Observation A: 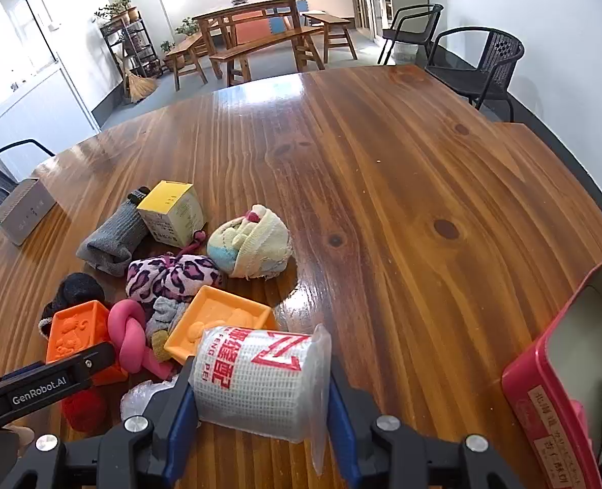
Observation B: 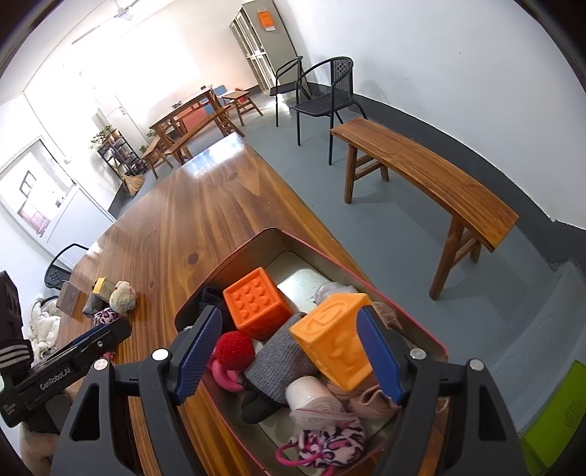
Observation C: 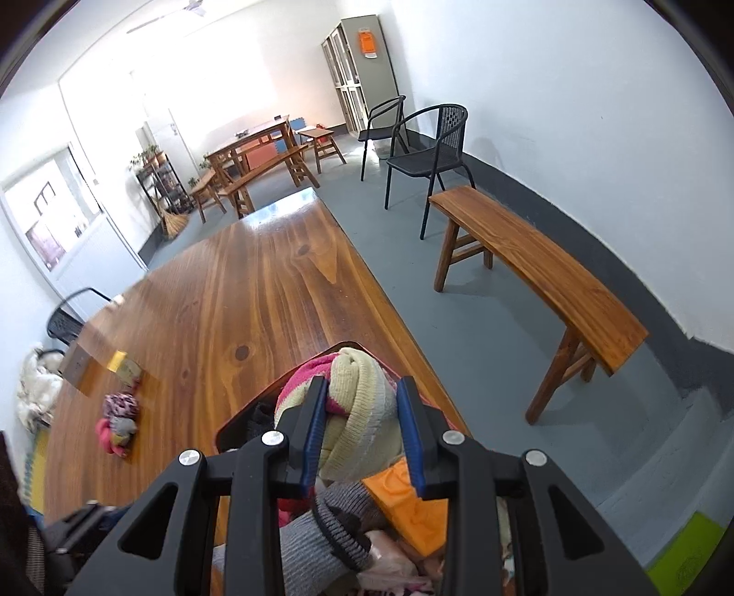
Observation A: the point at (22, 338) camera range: 24.8 centimeters
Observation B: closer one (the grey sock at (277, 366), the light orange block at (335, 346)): The light orange block
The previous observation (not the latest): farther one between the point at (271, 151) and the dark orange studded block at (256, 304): The point at (271, 151)
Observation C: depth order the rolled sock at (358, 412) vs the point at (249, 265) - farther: The point at (249, 265)
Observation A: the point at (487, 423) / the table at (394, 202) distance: 22.6 centimeters
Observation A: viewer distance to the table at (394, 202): 31.7 centimeters
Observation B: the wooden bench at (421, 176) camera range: 70.6 centimeters
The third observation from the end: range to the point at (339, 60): 264.9 centimeters
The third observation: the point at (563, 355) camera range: 64.9 centimeters
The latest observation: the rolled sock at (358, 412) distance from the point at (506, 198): 200.4 centimeters
